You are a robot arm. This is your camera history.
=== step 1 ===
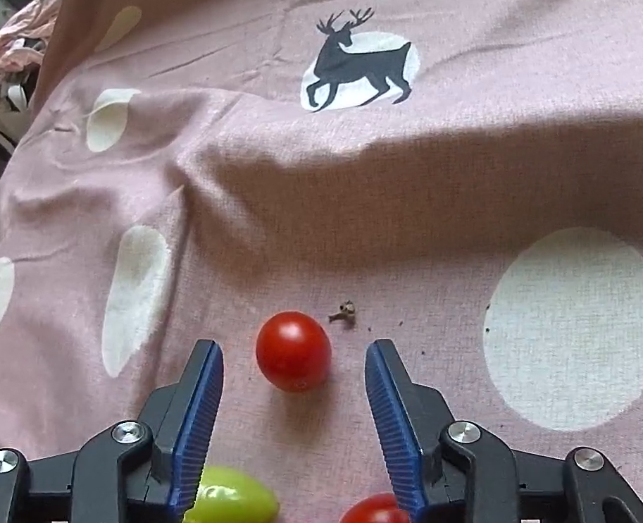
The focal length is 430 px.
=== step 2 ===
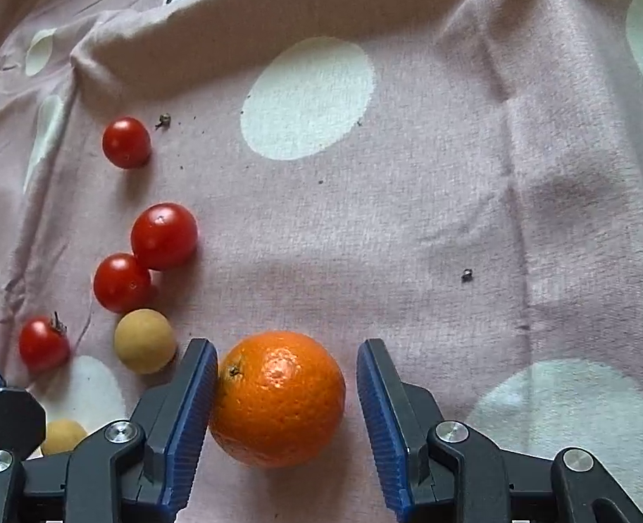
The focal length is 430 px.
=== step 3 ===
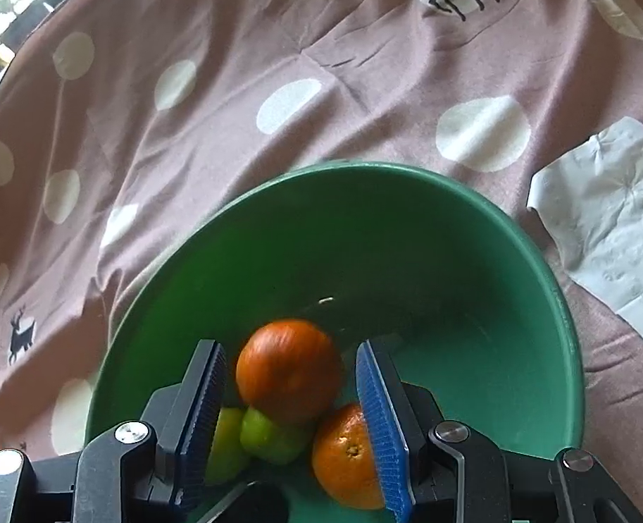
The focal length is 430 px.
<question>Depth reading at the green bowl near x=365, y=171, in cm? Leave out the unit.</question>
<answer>17.5</answer>
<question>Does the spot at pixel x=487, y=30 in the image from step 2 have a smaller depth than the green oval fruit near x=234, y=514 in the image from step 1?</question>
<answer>no</answer>
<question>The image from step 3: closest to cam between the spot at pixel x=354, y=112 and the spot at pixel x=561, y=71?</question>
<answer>spot at pixel x=561, y=71</answer>
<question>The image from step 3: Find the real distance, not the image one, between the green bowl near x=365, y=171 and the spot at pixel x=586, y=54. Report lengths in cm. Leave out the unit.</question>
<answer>20.3</answer>
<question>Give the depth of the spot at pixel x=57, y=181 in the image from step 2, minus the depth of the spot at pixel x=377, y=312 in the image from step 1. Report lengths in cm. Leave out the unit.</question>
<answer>6.0</answer>
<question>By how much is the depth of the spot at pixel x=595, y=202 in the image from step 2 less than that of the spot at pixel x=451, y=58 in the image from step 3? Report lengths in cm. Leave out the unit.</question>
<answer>20.2</answer>
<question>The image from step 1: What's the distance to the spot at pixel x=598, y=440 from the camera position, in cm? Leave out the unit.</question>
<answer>10.9</answer>
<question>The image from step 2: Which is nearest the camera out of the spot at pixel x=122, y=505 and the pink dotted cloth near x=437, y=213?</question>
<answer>spot at pixel x=122, y=505</answer>
